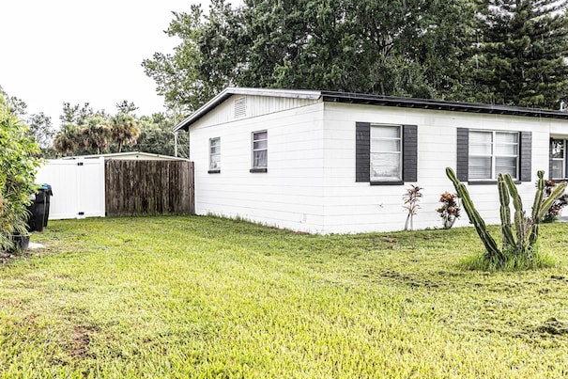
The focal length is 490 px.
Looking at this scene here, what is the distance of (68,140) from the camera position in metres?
29.3

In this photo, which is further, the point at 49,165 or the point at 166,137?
the point at 166,137

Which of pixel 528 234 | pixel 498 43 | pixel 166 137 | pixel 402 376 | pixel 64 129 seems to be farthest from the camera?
pixel 166 137

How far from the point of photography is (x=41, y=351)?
3264 mm

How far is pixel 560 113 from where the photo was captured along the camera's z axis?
1205cm

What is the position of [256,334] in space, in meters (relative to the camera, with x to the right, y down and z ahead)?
(-0.20, 1.05, 3.53)

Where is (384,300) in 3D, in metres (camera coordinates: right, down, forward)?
(0.94, 1.03, 4.53)

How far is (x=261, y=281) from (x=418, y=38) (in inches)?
810

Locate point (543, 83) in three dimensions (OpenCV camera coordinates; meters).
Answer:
(11.48, -4.70, 21.59)

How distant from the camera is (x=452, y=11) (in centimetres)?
2242

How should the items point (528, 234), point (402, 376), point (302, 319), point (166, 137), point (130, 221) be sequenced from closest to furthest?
1. point (402, 376)
2. point (302, 319)
3. point (528, 234)
4. point (130, 221)
5. point (166, 137)

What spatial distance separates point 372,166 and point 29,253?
6.42 meters

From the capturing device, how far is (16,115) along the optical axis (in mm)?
7041

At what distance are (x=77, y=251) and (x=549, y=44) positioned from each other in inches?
872

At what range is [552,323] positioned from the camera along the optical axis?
12.7ft

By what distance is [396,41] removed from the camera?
23229 millimetres

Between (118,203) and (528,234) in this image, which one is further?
(118,203)

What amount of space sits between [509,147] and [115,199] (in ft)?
34.1

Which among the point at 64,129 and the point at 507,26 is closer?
the point at 507,26

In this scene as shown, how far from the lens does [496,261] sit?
5.93m

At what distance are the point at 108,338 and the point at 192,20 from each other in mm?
28103

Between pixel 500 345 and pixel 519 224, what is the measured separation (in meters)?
2.95

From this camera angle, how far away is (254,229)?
34.0 feet
